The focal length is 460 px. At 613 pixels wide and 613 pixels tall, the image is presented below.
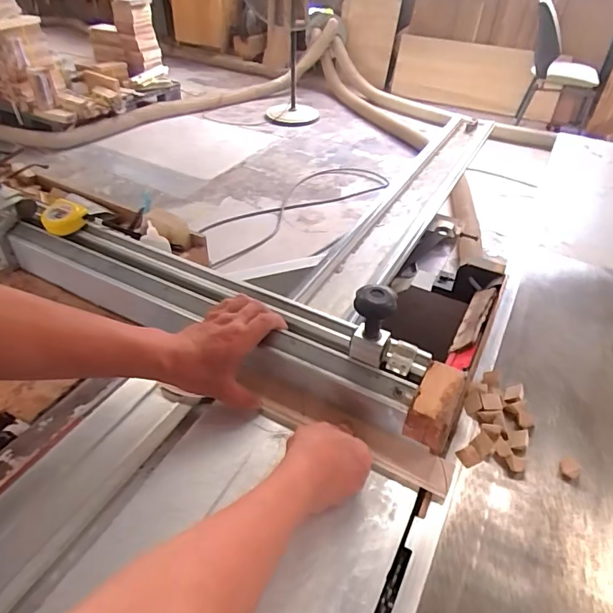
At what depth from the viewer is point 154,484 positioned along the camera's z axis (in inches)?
19.92

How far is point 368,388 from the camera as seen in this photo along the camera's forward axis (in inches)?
20.55

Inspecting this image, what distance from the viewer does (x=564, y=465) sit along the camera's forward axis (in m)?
0.52

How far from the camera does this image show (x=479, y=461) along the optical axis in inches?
20.90

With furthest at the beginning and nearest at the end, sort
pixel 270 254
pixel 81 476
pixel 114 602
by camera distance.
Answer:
pixel 270 254 → pixel 81 476 → pixel 114 602

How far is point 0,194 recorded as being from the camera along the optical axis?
729mm

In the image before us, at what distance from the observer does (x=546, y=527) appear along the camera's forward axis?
473 mm

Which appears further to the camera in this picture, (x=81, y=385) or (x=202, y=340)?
(x=81, y=385)

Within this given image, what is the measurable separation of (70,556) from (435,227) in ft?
3.77

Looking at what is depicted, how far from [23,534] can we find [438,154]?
1.43 m

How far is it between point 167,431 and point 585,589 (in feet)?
1.52

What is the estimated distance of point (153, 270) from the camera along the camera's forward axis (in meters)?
0.67

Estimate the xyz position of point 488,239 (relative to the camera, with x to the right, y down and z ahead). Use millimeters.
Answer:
(997, -370, 2479)

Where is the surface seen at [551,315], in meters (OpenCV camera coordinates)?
(0.385, 0.013, 0.713)

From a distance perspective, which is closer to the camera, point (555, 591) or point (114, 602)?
point (114, 602)

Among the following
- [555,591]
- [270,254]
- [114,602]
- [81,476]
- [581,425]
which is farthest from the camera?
[270,254]

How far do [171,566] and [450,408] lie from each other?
0.32 metres

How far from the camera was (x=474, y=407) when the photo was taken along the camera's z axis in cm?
58.1

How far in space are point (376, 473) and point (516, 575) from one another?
160mm

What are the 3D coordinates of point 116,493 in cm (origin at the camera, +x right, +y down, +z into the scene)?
(-20.2, 19.9, 50.2)

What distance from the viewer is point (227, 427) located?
561mm

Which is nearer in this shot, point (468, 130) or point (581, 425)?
point (581, 425)

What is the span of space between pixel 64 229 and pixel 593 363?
80.3 centimetres
